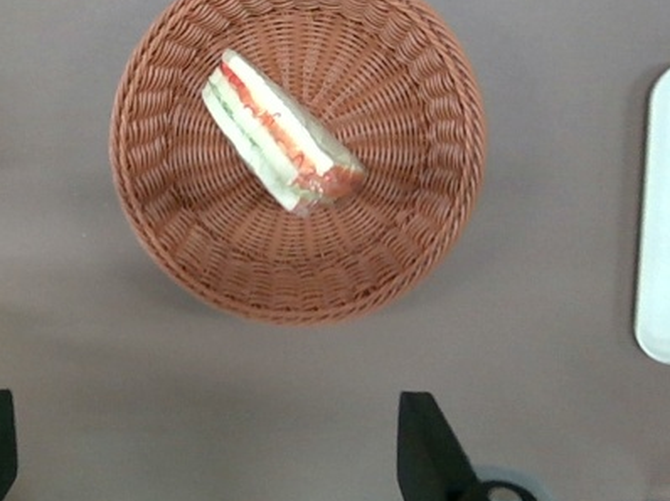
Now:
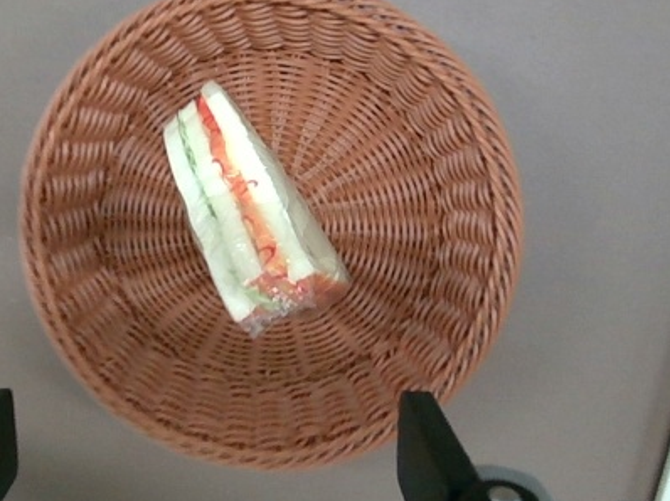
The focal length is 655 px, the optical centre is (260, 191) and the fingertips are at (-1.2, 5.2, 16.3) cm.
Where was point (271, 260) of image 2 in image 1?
[303, 163]
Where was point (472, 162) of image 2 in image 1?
[433, 60]
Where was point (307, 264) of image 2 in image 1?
[328, 161]
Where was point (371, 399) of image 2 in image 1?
[402, 253]
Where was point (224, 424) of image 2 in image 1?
[300, 297]
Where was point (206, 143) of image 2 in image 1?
[236, 95]
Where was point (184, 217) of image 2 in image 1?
[232, 154]
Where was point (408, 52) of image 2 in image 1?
out of view
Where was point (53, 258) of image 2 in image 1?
[146, 207]
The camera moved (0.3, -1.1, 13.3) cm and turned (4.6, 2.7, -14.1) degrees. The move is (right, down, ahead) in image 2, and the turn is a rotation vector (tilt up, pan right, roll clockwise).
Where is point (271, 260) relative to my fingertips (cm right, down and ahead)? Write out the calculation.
Same point in image 1: (303, 163)
Lens distortion: small
Corrected for the turn = (303, 163) rotated by (-4.6, -2.7, 14.1) degrees = (271, 223)
Shift in y = 223 − 260 = -37 px
Pixels from centre = 223 − 191 = 32 px
Depth = (focal length × move down − pixels from centre × move ahead) / shift = (655 × (-1.1) − 32 × 13.3) / (-37) = (-720.5 − 425.6) / (-37) = -1146.1 / (-37) = 31.0 cm
Right of the camera = (x − centre x) × depth / focal length = (271 − 260) × 31.0 / 655 = 0.5 cm
Down from the camera = (y − centre y) × depth / focal length = (260 − 191) × 31.0 / 655 = 3.3 cm
From the fingertips = (right, down, depth) − fingertips = (0.5, 3.3, 31.0) − (-1.2, 5.2, 16.3) = (1.7, -1.9, 14.7) cm
Between the fingers? no
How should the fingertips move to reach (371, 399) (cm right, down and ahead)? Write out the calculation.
Same point in image 1: (402, 253)
Lens distortion: small
Corrected for the turn = (402, 253) rotated by (-4.6, -2.7, 14.1) degrees = (346, 335)
Shift in y = 335 − 399 = -64 px
Pixels from centre = 335 − 191 = 144 px
Depth = (focal length × move down − pixels from centre × move ahead) / shift = (655 × (-1.1) − 144 × 13.3) / (-64) = (-720.5 − 1915.2) / (-64) = -2635.7 / (-64) = 41.2 cm
Right of the camera = (x − centre x) × depth / focal length = (371 − 260) × 41.2 / 655 = 7.0 cm
Down from the camera = (y − centre y) × depth / focal length = (399 − 191) × 41.2 / 655 = 13.1 cm
From the fingertips = (right, down, depth) − fingertips = (7.0, 13.1, 41.2) − (-1.2, 5.2, 16.3) = (8.2, 7.9, 24.9) cm
Between the fingers? no
